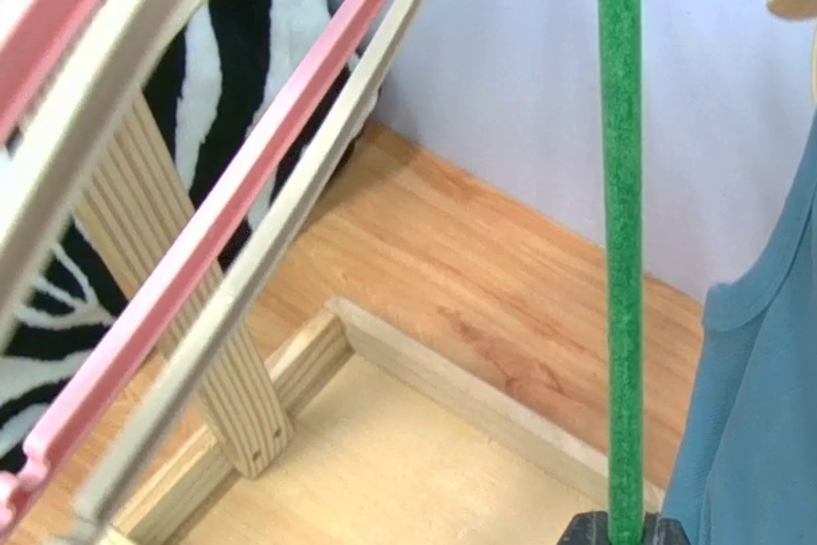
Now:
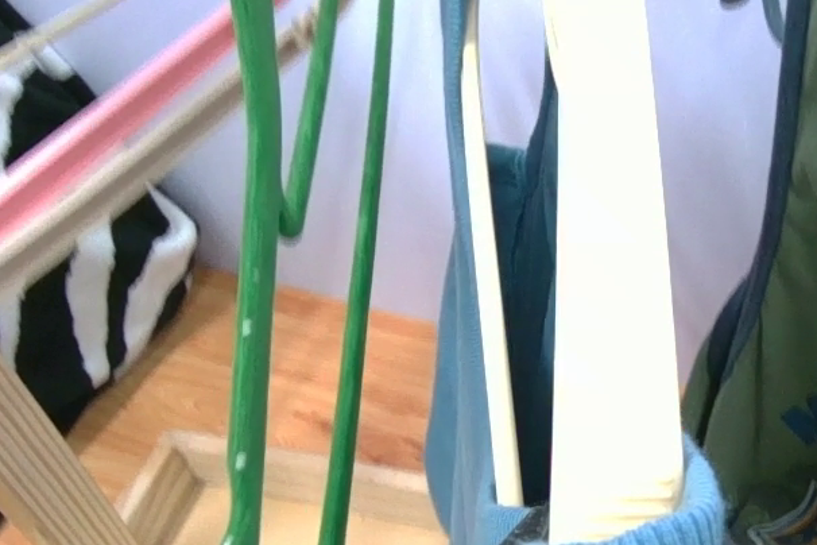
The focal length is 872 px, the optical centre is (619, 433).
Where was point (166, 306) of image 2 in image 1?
[338, 162]
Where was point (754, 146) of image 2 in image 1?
out of view
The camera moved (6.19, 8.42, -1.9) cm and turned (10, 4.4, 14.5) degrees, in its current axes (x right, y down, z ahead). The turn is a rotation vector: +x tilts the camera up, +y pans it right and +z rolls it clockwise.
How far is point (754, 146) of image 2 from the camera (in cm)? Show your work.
Same point in image 1: out of view, so can't triangulate
Depth by eye: about 55.0 cm
